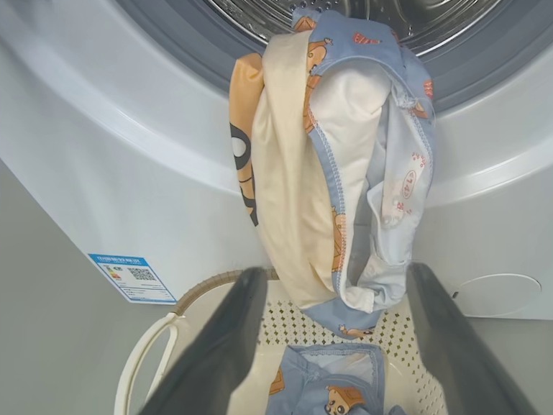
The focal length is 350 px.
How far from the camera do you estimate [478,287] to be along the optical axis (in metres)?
0.36

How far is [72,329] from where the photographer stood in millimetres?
518

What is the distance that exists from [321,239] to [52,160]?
231 millimetres

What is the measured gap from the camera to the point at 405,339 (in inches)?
15.00

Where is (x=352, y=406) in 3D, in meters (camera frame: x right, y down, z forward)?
(0.077, 0.203, 0.348)

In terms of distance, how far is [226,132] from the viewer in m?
0.29

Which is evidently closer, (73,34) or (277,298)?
(73,34)

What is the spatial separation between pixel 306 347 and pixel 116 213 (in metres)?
0.26

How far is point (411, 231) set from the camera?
248 millimetres

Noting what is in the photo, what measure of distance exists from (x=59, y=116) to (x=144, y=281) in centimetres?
23.4

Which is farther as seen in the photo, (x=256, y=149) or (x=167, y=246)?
(x=167, y=246)

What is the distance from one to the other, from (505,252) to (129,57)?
1.174 feet

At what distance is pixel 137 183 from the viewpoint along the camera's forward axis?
328mm

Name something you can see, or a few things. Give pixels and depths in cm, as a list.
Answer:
- blue label (130, 276): 45.9 cm
- basket (285, 329): 42.4 cm

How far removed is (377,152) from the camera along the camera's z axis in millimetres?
241

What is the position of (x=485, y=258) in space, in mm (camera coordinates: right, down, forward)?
(208, 52, 324)

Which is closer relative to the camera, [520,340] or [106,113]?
[106,113]

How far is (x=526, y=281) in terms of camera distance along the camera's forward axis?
1.122ft
